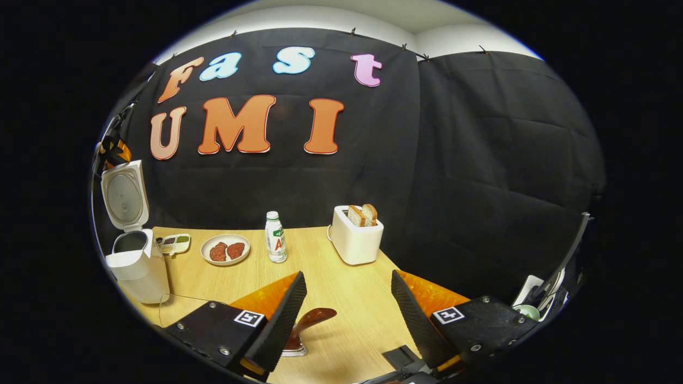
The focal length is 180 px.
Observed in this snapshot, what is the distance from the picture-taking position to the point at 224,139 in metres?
0.618

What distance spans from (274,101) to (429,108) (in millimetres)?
809

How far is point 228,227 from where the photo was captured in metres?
0.745

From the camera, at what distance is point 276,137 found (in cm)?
70.1

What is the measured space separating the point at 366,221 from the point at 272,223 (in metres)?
0.291

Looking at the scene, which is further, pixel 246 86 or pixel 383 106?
pixel 383 106

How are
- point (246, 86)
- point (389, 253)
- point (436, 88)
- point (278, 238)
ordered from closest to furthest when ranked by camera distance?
point (278, 238)
point (246, 86)
point (436, 88)
point (389, 253)

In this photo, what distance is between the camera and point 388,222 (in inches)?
38.97

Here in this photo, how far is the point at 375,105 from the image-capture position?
2.566 feet

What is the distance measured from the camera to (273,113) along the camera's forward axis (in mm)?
656

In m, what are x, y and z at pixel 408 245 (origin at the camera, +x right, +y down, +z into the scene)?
(0.391, 0.353, 0.928)

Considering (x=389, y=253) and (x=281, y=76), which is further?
(x=389, y=253)

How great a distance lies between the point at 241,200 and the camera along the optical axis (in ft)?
2.406

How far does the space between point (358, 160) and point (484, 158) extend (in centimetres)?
61.2

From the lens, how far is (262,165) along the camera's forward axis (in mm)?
719

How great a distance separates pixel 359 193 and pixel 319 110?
1.676 feet

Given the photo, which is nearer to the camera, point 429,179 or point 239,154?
point 239,154

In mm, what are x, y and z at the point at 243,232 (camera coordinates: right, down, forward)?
(-455, 207, 707)

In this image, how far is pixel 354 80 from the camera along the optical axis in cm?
70.4

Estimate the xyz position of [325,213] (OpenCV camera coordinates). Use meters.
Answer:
(-0.080, 0.122, 0.896)

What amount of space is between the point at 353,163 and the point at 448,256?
0.711 m

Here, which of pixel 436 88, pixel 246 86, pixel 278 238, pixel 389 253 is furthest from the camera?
pixel 389 253

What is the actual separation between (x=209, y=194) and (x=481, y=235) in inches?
49.66
